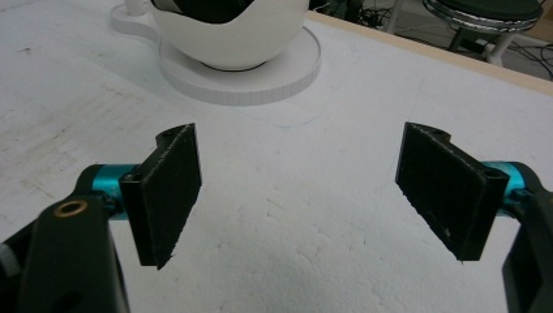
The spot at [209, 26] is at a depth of 8 in.
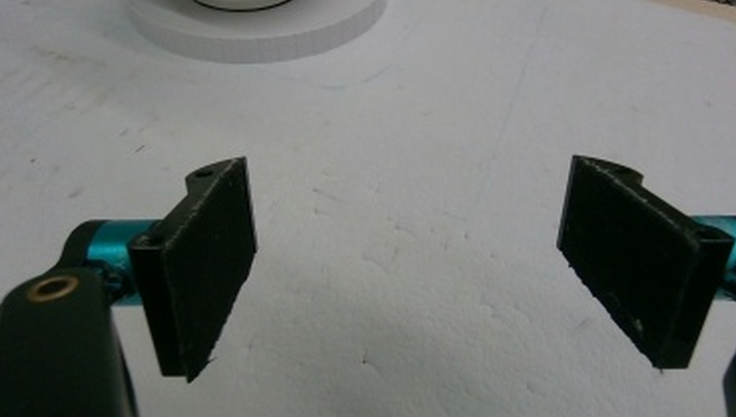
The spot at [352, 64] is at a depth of 9 in.
